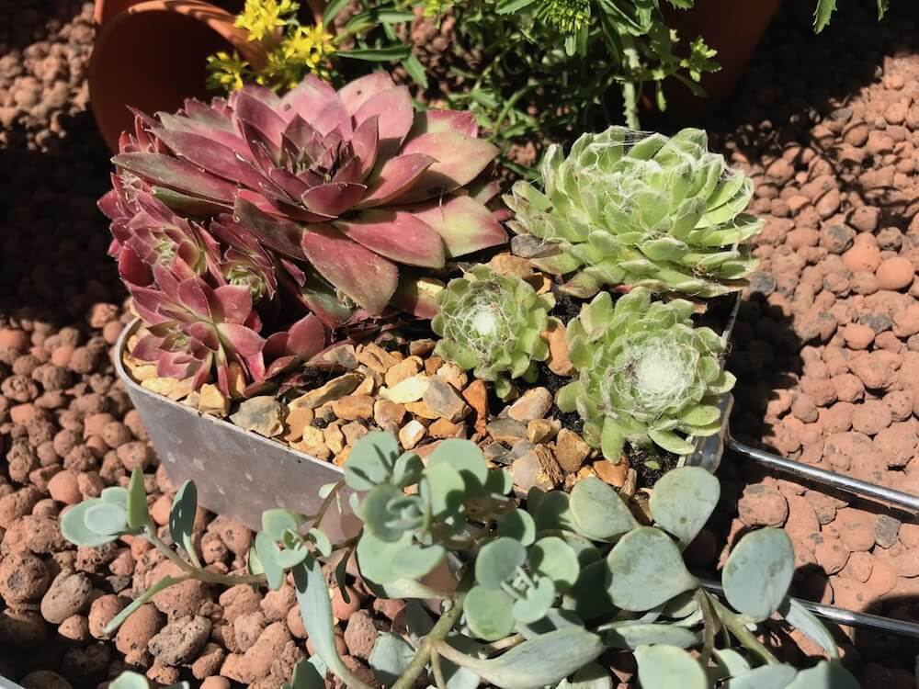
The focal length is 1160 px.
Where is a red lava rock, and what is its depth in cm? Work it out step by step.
Location: (139, 633)
Edge pixels: (125, 661), (153, 605)
Size in pixels = √((153 − 125)² + (661 − 605)²) = 63 px
Real size ≈ 2.0 cm
Distance = focal length × real size / size in pixels = 1160 × 2.0 / 63 = 36.8 cm
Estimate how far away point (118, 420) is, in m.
0.44
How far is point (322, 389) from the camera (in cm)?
34.5
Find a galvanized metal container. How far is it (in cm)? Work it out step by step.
Location: (276, 465)
Edge pixels: (156, 451), (717, 460)
Size in pixels = √((717 − 156)² + (460 − 451)²) = 561 px
Real size ≈ 17.3 cm
Distance = focal length × real size / size in pixels = 1160 × 17.3 / 561 = 35.8 cm
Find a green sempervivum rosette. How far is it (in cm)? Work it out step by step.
Location: (639, 215)
Edge pixels: (504, 198), (758, 228)
Size in pixels = √((758 − 504)² + (228 − 198)²) = 256 px
Real size ≈ 7.3 cm
Distance = focal length × real size / size in pixels = 1160 × 7.3 / 256 = 33.1 cm
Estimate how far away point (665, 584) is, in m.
0.28
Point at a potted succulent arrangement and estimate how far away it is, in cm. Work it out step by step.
Location: (390, 252)
Edge pixels: (123, 275), (730, 293)
Size in pixels = √((730 − 123)² + (293 − 275)²) = 607 px
Real size ≈ 17.8 cm
Distance = focal length × real size / size in pixels = 1160 × 17.8 / 607 = 34.0 cm
